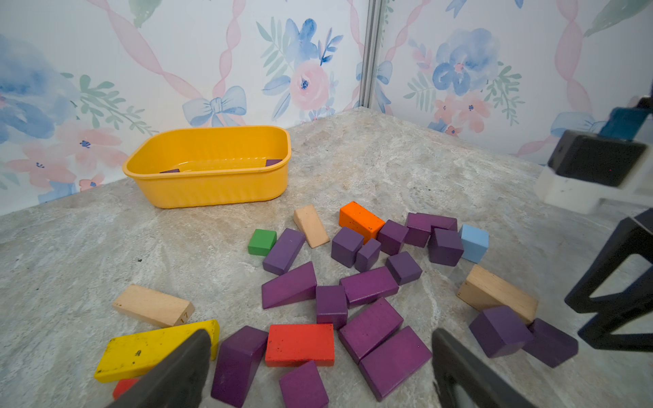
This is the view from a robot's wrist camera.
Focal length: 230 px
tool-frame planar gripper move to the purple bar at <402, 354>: Right by 2.8 in; down by 4.3 in
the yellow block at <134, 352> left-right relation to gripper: Left
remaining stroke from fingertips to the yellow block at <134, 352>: 2.4 in
